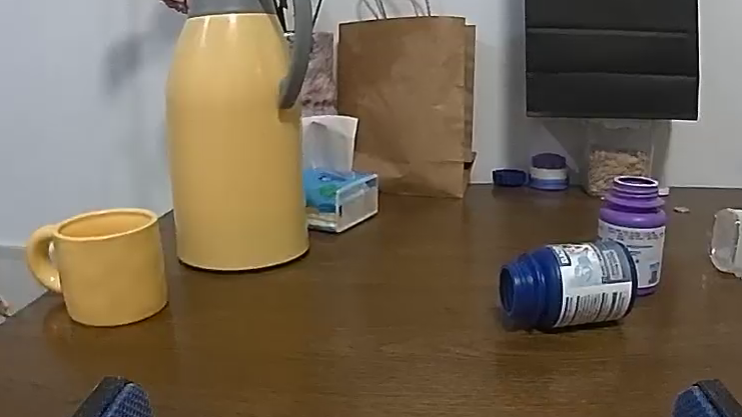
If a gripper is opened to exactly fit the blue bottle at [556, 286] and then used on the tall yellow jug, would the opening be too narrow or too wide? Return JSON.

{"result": "too narrow"}

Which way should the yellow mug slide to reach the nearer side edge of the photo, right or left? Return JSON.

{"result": "left"}

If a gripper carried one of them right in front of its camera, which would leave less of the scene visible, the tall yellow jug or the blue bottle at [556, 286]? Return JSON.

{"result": "the tall yellow jug"}

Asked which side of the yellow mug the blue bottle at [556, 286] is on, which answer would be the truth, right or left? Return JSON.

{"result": "right"}

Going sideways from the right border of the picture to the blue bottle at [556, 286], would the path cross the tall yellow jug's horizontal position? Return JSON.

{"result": "no"}

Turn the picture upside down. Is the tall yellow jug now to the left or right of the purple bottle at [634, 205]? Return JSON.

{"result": "right"}

